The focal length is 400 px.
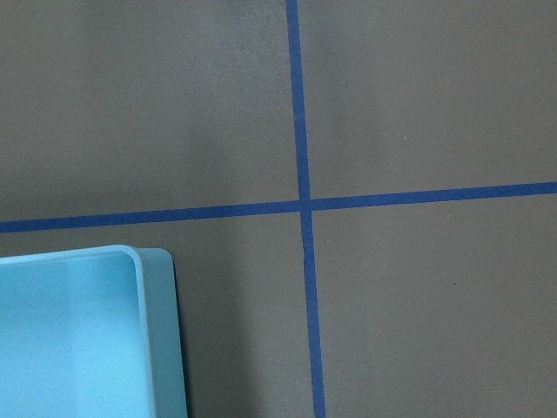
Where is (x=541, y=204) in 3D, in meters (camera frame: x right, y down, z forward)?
(0.238, -0.003, 0.362)

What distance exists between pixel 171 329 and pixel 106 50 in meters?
0.26

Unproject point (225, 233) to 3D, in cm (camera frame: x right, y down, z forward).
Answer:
(-4.8, 2.4, 36.3)

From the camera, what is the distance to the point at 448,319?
36.0 centimetres

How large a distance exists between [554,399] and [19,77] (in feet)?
1.86

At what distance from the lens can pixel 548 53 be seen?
0.36 meters

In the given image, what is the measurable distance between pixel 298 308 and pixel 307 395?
0.256ft

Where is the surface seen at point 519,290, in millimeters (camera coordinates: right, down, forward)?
(216, 75, 360)

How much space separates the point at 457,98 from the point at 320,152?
0.13 m

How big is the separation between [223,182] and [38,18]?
0.750 feet

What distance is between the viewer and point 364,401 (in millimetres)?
359

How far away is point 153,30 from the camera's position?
1.206 feet

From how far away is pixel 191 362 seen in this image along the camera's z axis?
0.36 meters

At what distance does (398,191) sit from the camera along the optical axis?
0.36 m

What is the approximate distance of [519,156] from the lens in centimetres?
36.3

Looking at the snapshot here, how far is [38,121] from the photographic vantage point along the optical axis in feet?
1.20

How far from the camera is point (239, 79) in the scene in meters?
0.37

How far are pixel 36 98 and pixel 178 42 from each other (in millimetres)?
140
